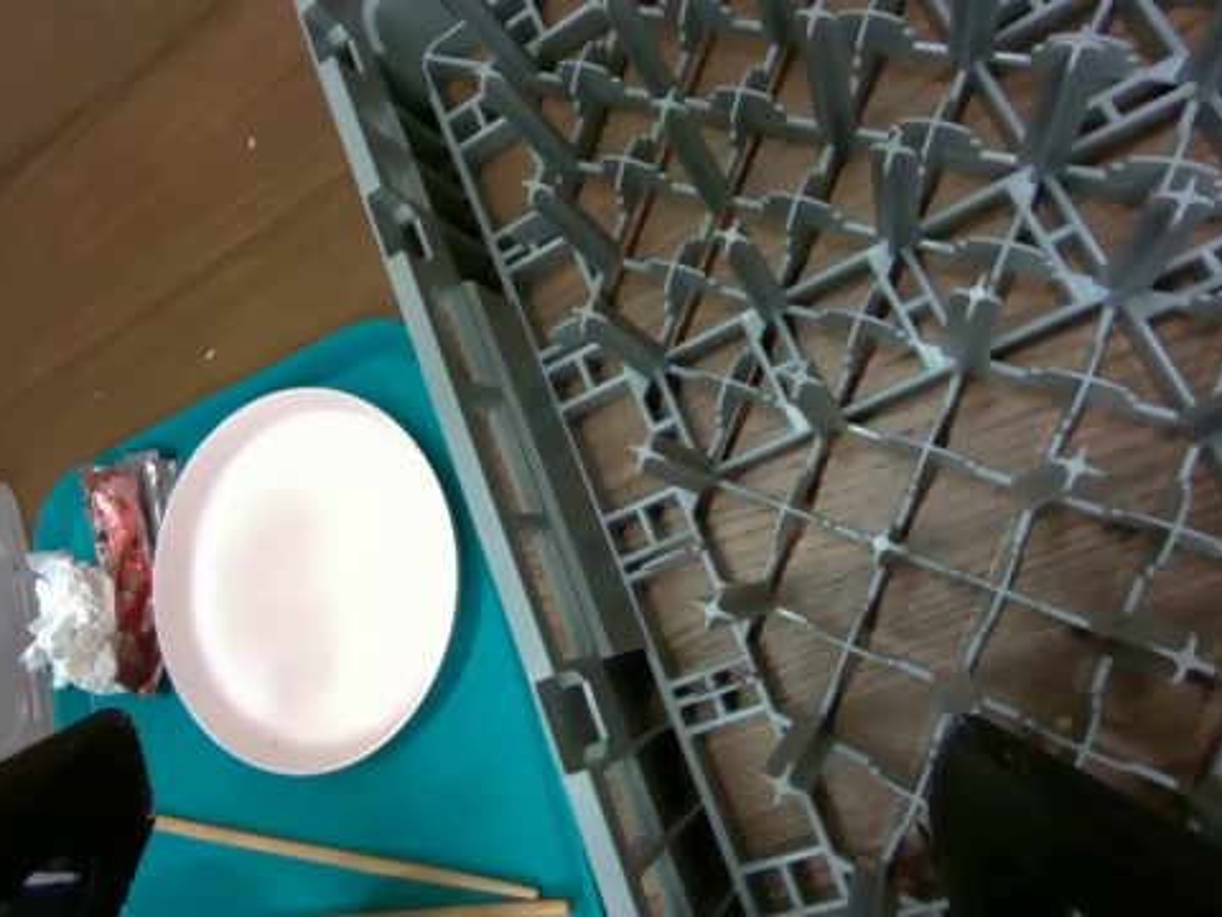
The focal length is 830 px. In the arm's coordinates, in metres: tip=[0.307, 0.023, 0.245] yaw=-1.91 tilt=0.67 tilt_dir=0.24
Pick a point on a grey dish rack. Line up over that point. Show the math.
Grey dish rack: at (1032, 227)
Spot straight below the gripper: (791, 619)
Error right in the image ≈ 0.087 m
Error up in the image ≈ 0.139 m
Image right, in the arm's axes = (cos(yaw), sin(yaw)) = (cos(-1.91), sin(-1.91)) = (-0.333, -0.943)
Image up, in the arm's axes = (-sin(yaw), cos(yaw)) = (0.943, -0.333)
Move = error right * image right + error up * image up = 0.087 * (-0.333, -0.943) + 0.139 * (0.943, -0.333) = (0.102, -0.128) m
Goal = tip + move = (0.307, 0.023) + (0.102, -0.128) = (0.409, -0.105) m
Distance to move = sqrt(0.102^2 + (-0.128)^2) = 0.164 m
Lined up to begin with (within 0.02 m)? 0.164 >= 0.02, so no
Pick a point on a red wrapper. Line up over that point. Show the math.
Red wrapper: at (110, 485)
Spot straight below the gripper: (791, 619)
Error right in the image ≈ -0.359 m
Error up in the image ≈ 0.060 m
Image right, in the arm's axes = (cos(yaw), sin(yaw)) = (cos(-1.91), sin(-1.91)) = (-0.333, -0.943)
Image up, in the arm's axes = (-sin(yaw), cos(yaw)) = (0.943, -0.333)
Move = error right * image right + error up * image up = -0.359 * (-0.333, -0.943) + 0.060 * (0.943, -0.333) = (0.176, 0.319) m
Goal = tip + move = (0.307, 0.023) + (0.176, 0.319) = (0.483, 0.342) m
Distance to move = sqrt(0.176^2 + 0.319^2) = 0.364 m
Lined up to begin with (within 0.02 m)? 0.364 >= 0.02, so no
